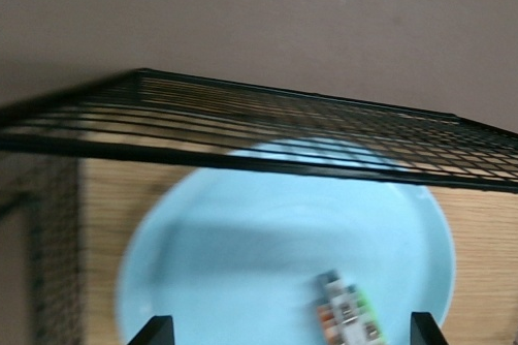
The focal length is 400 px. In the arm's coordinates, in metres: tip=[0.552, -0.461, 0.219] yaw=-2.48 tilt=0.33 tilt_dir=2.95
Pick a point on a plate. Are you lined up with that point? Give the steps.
Plate: pixel (230, 250)
Spot straight below the gripper: (274, 241)
Offset right in the image ≈ -0.025 m
Offset up in the image ≈ -0.002 m
Image right, in the arm's axes = (cos(yaw), sin(yaw)) = (cos(-2.48), sin(-2.48)) = (-0.789, -0.614)
Image up, in the arm's axes = (-sin(yaw), cos(yaw)) = (0.614, -0.789)
Move = offset right · image right + offset up · image up = -0.025 · (-0.789, -0.614) + (-0.002) · (0.614, -0.789) = (0.018, 0.017) m
Goal = tip + move = (0.552, -0.461) + (0.018, 0.017) = (0.570, -0.444) m
Length of the move = √(0.018² + 0.017²) = 0.025 m
Lined up (within 0.02 m)? 0.025 ≥ 0.02, so no
